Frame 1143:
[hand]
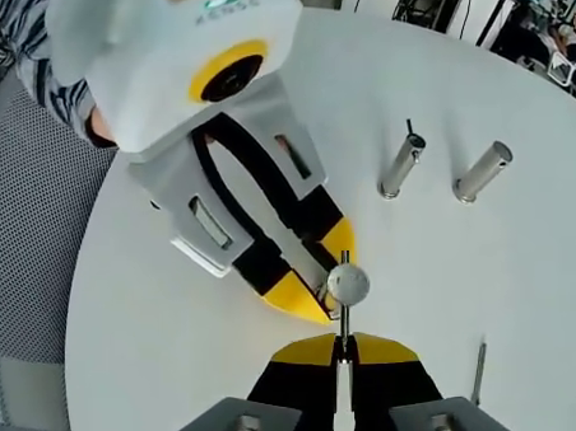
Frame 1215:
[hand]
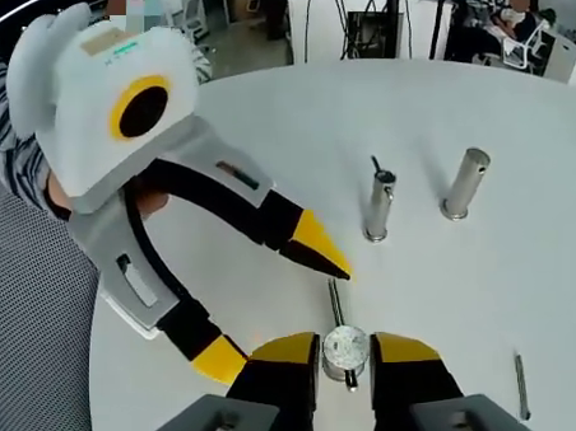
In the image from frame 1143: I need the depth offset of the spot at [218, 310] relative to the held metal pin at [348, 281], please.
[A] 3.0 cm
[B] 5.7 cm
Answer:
B
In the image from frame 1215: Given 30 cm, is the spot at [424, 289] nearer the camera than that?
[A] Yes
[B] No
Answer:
A
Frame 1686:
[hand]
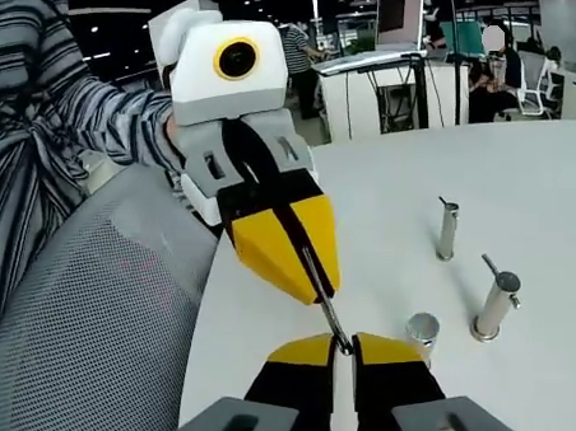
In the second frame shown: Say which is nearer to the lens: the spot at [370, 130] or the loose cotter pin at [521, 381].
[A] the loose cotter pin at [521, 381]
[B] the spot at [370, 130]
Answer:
A
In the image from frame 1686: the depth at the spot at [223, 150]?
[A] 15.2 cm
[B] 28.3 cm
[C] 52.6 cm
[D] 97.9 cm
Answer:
A
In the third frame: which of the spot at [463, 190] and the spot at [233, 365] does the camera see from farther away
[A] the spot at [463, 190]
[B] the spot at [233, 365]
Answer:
A
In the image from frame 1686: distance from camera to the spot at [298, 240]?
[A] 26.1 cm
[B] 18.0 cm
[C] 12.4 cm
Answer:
C
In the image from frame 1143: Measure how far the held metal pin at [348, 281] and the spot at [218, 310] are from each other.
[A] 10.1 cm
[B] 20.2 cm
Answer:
A
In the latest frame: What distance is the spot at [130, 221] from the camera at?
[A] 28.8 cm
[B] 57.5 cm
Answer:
A
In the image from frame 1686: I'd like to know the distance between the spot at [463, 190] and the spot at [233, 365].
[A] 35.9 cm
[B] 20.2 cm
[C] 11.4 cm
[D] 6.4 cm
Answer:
A
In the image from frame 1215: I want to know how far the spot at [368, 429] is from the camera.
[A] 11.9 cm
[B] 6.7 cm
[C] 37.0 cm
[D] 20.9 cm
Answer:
A
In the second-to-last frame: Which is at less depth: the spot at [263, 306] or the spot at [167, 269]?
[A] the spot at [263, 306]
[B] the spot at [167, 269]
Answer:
B
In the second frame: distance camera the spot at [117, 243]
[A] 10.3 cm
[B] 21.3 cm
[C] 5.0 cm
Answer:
A
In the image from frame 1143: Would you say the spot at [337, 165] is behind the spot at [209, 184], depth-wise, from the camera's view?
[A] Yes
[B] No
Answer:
A
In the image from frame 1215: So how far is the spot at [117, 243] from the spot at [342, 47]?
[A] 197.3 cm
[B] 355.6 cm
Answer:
A
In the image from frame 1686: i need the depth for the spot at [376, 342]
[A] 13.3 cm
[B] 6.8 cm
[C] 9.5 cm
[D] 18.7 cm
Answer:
C
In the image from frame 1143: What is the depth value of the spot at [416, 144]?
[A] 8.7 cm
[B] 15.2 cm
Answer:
B
